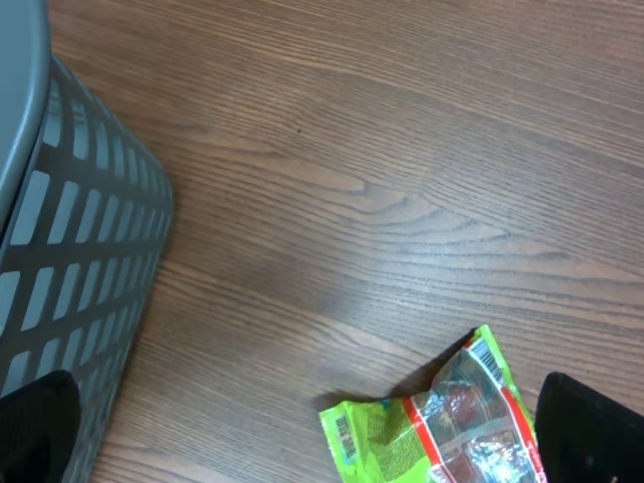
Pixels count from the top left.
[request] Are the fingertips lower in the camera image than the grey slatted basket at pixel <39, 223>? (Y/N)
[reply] Y
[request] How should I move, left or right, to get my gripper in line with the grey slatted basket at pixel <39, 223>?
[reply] Left
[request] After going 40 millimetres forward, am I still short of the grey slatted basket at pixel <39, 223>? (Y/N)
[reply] Y
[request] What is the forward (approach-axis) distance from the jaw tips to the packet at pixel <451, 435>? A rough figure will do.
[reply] ~17 centimetres
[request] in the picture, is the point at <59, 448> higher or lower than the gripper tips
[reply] Lower
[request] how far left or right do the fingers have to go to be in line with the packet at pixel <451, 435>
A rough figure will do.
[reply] Right by 12 centimetres
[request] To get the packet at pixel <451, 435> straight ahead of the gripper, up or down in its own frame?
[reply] Down
